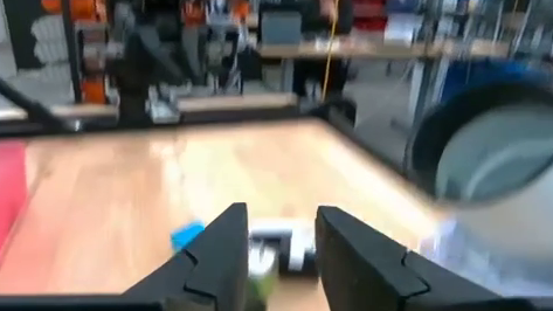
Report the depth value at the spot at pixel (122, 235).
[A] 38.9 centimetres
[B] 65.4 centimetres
[A] 38.9 centimetres
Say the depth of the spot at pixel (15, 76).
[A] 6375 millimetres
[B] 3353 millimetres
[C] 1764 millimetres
[B] 3353 millimetres
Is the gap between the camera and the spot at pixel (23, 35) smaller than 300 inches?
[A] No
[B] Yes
[B] Yes
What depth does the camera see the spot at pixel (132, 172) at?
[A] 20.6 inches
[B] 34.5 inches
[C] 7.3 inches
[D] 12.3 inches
[A] 20.6 inches
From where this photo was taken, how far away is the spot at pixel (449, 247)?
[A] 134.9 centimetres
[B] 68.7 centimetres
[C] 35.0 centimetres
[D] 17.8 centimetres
[C] 35.0 centimetres
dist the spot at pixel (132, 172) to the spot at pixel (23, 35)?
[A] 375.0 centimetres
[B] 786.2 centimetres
[A] 375.0 centimetres
